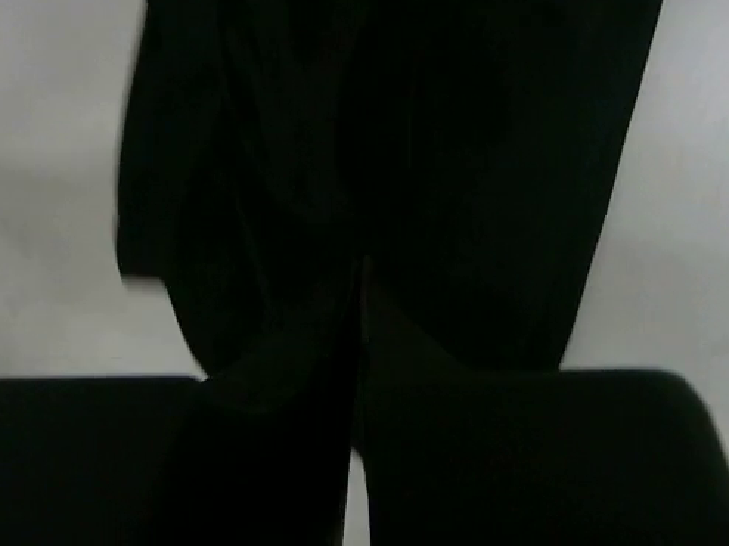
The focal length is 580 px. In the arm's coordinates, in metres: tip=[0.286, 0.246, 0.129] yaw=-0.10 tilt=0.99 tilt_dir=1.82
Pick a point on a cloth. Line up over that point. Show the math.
Cloth: at (406, 61)
Going straight down, the gripper lands at: (486, 248)
Error right in the picture ≈ -0.033 m
Error up in the picture ≈ 0.082 m
Picture right, in the arm's axes = (cos(yaw), sin(yaw)) = (cos(-0.10), sin(-0.10)) = (0.995, -0.100)
Picture up, in the arm's axes = (-sin(yaw), cos(yaw)) = (0.100, 0.995)
Move = error right · picture right + error up · picture up = -0.033 · (0.995, -0.100) + 0.082 · (0.100, 0.995) = (-0.025, 0.085) m
Target = tip + move = (0.286, 0.246) + (-0.025, 0.085) = (0.261, 0.331) m
Length of the move = √((-0.025)² + 0.085²) = 0.089 m
Lined up already (within 0.02 m)? 0.089 ≥ 0.02, so no
